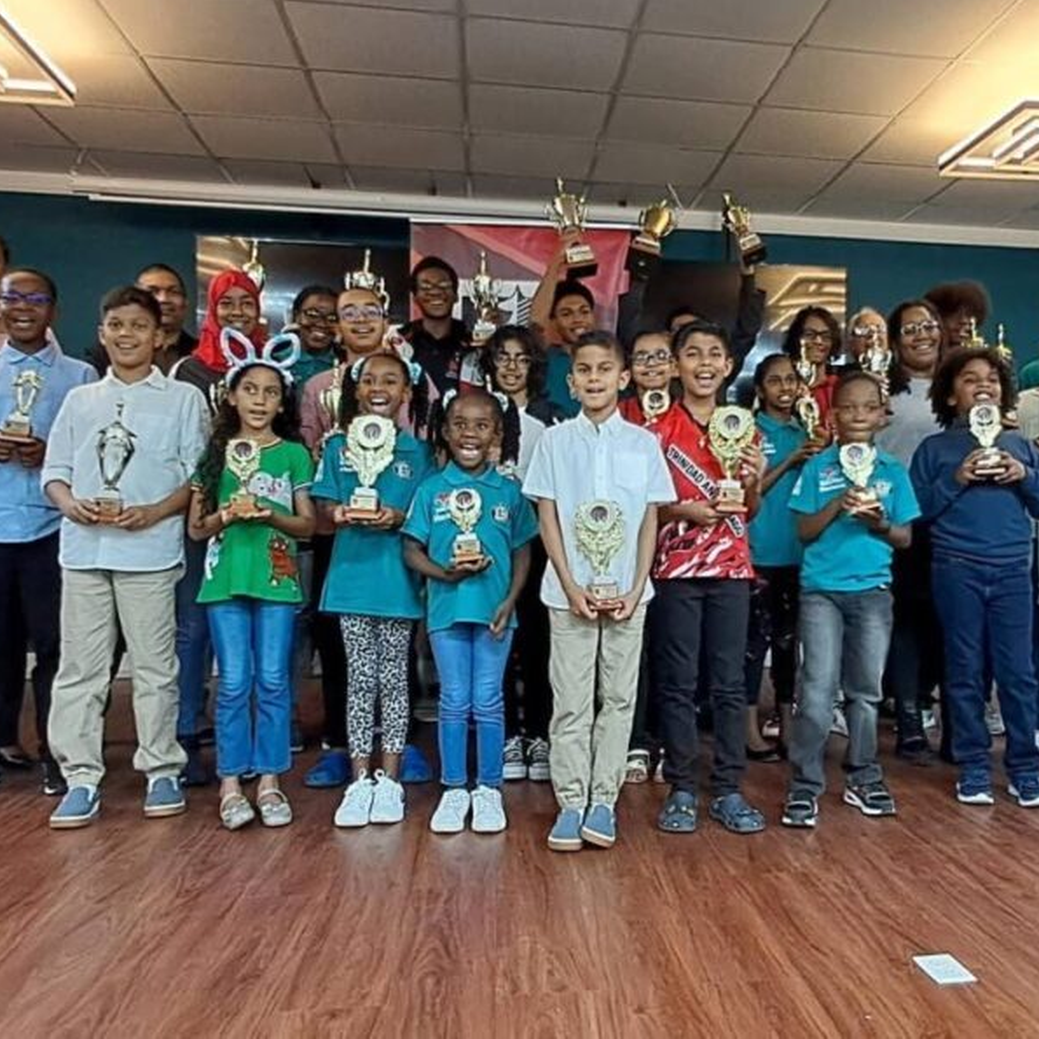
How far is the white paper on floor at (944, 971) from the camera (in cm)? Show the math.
Edge pixels: (912, 957), (976, 981)
Actual size ~ 13.3 cm
Size in the image = sqrt((976 - 912)**2 + (981 - 957)**2) = 68 px
Focal length ~ 940 px
Depth = focal length * actual size / size in the image = 940 * 13.3 / 68 = 183.9 cm
